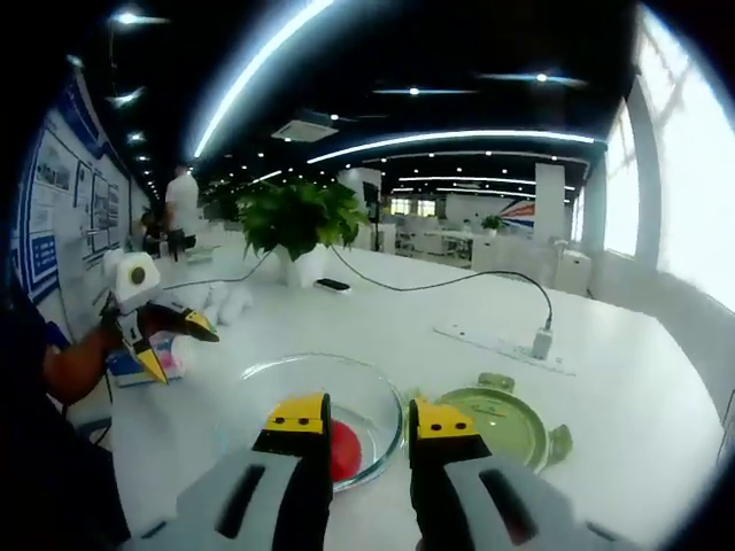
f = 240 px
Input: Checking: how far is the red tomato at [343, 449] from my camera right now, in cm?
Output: About 15.5 centimeters.
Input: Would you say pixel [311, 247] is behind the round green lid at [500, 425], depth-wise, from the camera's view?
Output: Yep.
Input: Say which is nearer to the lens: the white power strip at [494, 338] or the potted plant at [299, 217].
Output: The white power strip is nearer the lens.
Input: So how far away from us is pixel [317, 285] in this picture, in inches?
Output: Around 27.7 inches.
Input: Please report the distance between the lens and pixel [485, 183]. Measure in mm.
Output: 4981 millimeters.
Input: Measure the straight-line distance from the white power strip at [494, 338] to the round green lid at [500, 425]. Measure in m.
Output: approx 0.240 meters
